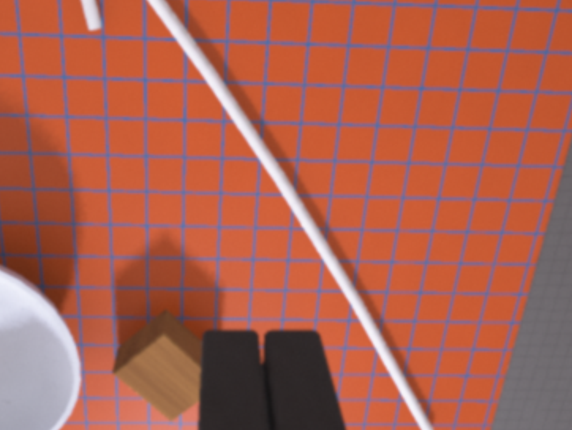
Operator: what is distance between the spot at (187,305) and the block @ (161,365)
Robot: 35 mm.
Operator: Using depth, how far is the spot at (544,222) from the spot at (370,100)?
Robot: 123 mm.
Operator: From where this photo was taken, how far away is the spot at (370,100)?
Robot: 275 mm.
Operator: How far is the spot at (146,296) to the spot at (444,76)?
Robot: 195 mm.
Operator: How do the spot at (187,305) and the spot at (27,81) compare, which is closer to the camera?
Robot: The spot at (27,81).
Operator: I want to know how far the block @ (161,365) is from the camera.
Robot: 294 mm.
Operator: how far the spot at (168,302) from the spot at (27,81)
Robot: 141 mm.
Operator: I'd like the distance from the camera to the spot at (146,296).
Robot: 302 mm.
